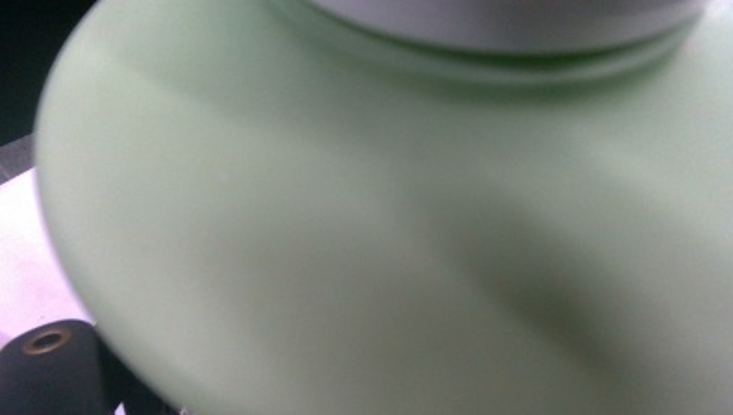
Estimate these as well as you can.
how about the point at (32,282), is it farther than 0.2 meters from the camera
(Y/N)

Y

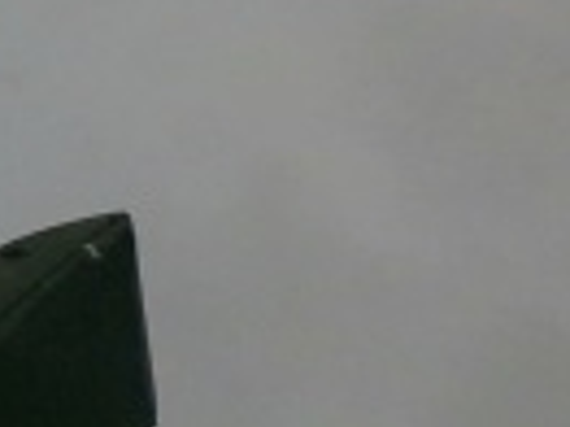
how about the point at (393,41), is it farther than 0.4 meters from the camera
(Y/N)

N

